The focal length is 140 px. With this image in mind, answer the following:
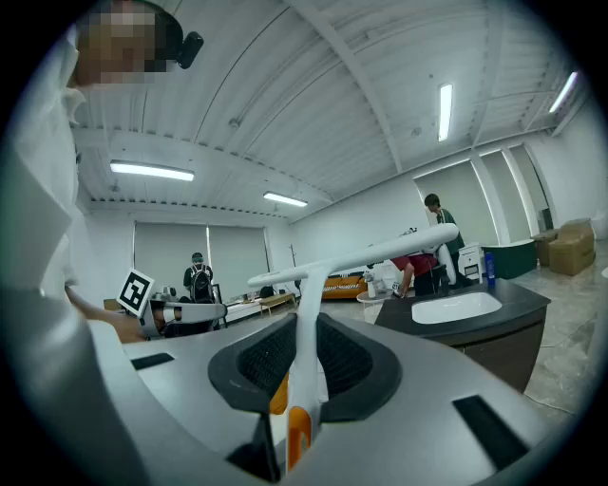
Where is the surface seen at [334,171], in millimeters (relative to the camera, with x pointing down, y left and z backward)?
(-1544, -609, -2838)

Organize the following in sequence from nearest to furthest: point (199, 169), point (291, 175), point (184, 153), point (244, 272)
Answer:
point (184, 153), point (199, 169), point (291, 175), point (244, 272)

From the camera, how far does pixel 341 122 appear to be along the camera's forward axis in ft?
5.379

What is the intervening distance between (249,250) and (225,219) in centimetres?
110.7

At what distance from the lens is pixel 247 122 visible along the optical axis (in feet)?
4.551

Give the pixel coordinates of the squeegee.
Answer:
(313,314)

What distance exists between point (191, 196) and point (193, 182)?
56.4 cm

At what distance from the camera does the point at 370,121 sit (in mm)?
1634

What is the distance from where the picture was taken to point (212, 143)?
1.524 metres

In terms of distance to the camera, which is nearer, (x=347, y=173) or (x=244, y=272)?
(x=347, y=173)

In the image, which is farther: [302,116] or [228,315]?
[228,315]

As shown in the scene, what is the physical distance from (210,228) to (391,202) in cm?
465.2

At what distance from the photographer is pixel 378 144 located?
2.128 meters

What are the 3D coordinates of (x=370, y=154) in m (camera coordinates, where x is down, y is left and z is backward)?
(-1.737, -1.255, -2.381)

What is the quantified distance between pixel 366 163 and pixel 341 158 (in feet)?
2.129

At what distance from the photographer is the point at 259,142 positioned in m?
1.766

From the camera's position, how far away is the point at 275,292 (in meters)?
4.171

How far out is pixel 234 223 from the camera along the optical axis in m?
3.703
